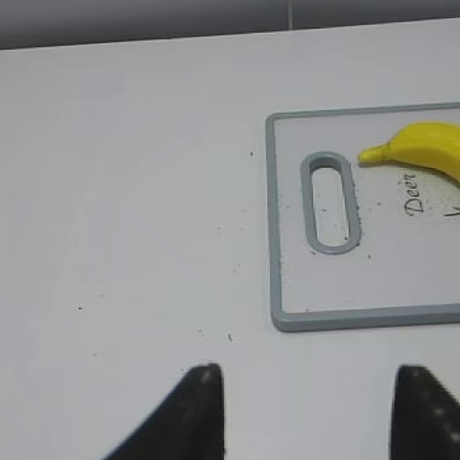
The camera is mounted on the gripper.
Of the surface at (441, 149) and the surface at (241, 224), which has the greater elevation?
It's the surface at (441, 149).
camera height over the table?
The camera is at 34.1 centimeters.
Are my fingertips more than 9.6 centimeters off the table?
yes
